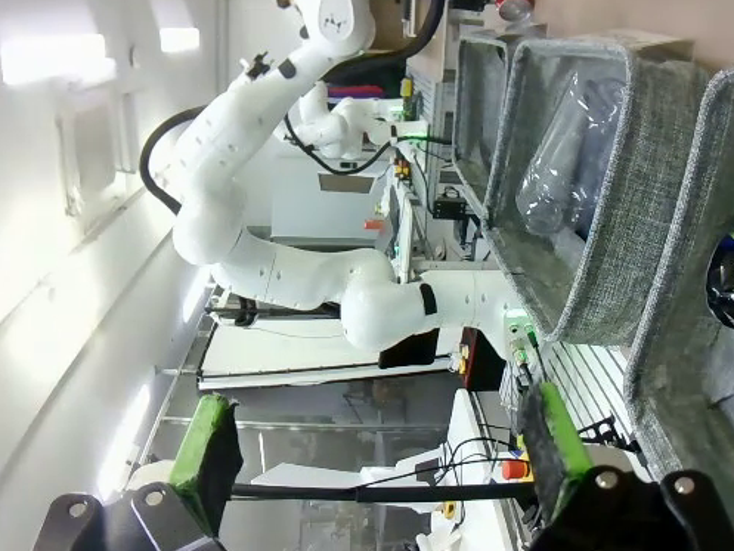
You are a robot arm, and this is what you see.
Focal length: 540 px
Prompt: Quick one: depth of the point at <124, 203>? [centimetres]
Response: I'd say 318.4 centimetres.

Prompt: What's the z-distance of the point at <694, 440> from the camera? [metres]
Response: About 0.280 metres.

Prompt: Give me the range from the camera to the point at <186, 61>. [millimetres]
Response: It's roughly 4095 millimetres from the lens.

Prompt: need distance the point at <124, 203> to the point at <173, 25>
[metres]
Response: roughly 1.623 metres

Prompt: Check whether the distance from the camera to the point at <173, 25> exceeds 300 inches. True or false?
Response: False

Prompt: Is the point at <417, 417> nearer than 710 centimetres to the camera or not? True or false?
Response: True

